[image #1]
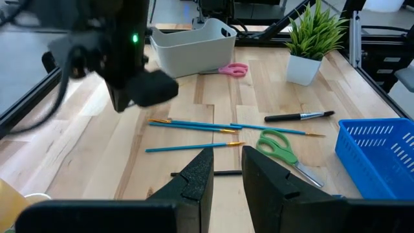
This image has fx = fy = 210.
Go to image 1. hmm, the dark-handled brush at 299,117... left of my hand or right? Right.
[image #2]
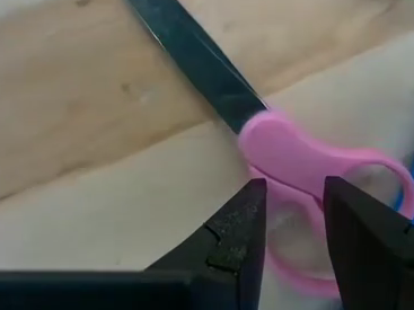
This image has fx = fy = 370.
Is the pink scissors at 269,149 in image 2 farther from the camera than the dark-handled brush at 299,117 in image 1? Nope.
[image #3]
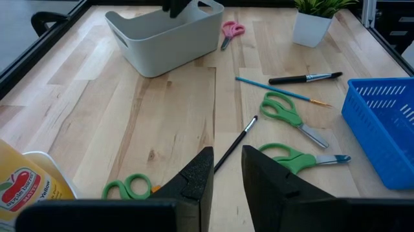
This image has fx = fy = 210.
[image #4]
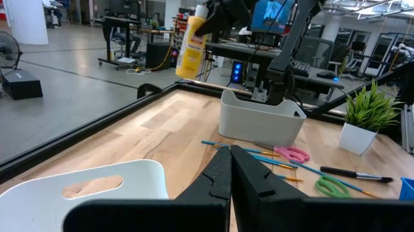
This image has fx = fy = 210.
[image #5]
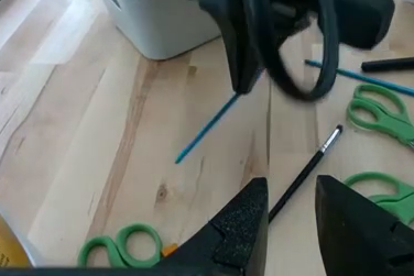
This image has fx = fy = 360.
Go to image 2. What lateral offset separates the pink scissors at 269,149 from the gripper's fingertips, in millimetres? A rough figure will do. Left by 7 mm.
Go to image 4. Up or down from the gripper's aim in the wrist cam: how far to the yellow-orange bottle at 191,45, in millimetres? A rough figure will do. Up by 48 mm.
